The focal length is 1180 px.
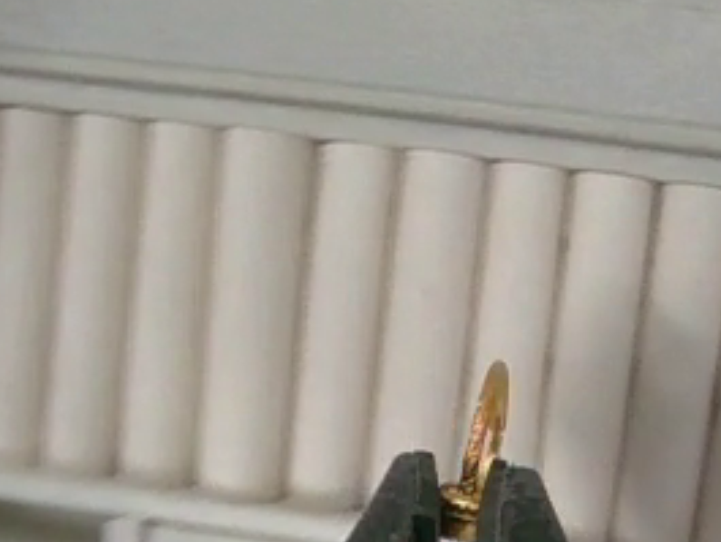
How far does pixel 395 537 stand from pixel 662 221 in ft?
0.292

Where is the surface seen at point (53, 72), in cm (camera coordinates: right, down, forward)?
(-4.7, -3.0, 19.3)

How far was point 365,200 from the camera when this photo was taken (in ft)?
0.635

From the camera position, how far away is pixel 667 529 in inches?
7.09

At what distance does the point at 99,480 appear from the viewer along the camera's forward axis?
0.196 metres

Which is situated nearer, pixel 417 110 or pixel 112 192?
pixel 417 110

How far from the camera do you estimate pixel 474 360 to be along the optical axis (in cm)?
18.9

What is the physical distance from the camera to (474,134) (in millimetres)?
183

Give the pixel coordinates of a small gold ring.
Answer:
[485, 426]

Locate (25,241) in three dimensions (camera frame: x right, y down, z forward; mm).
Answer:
(-54, -5, 205)

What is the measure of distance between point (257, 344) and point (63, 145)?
0.047m

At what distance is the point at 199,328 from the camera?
19.9 cm

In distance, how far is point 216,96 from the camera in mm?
188

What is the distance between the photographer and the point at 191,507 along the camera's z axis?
187 mm
